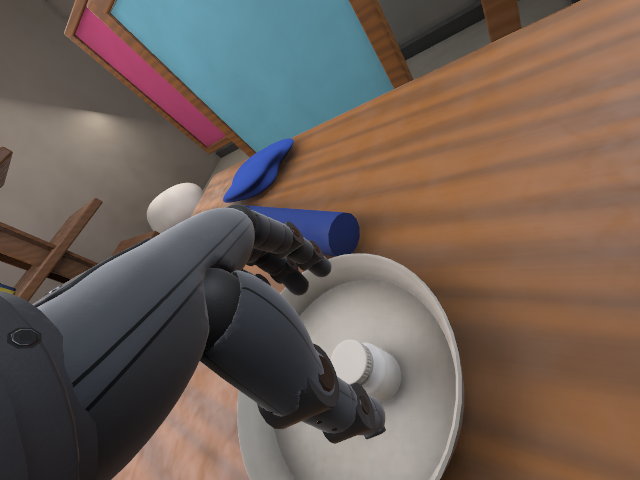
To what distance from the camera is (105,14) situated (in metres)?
1.44

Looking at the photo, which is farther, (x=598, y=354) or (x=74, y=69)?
(x=74, y=69)

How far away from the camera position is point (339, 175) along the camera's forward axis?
19.81 inches

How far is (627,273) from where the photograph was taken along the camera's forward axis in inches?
8.28

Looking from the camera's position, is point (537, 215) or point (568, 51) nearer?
point (537, 215)

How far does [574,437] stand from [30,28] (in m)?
4.06

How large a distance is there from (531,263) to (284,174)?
0.49 metres

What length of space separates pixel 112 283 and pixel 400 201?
360mm

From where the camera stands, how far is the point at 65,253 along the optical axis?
1632 millimetres

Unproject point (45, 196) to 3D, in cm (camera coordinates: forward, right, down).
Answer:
(245.4, -235.3, -37.3)

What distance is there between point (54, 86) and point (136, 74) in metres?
1.16

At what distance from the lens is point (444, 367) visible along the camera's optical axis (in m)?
0.24

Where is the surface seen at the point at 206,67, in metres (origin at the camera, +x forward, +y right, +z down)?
(1.574, -0.624, -0.949)

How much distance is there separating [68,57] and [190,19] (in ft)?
7.44

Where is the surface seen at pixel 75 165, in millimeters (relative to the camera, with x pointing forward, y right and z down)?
(2633, -2249, -685)

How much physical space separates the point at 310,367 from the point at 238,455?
1.066 ft

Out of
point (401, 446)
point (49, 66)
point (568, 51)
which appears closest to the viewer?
point (401, 446)

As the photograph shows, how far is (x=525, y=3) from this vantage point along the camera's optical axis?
1.68m

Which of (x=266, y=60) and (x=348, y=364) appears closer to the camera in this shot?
(x=348, y=364)

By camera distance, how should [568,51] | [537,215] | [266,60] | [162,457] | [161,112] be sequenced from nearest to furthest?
[537,215]
[568,51]
[162,457]
[266,60]
[161,112]

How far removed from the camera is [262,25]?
130.9 cm

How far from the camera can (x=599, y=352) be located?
0.650 ft

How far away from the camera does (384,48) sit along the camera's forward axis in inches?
49.01
